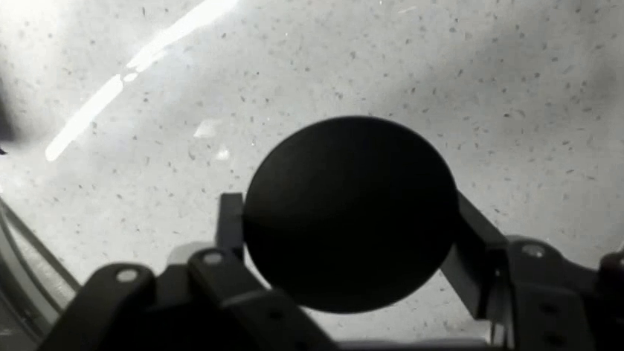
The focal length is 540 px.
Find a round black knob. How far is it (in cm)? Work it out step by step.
Location: (351, 213)
Endpoints: (302, 128), (399, 299)
Apparent span = √((399 - 302)² + (299 - 128)²) = 197 px
Physical span ≈ 5.4 cm
Distance = focal length · physical span / apparent span = 540 · 5.4 / 197 = 14.8 cm
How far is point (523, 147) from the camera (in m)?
0.265
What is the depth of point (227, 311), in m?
0.097
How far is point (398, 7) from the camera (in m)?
0.245
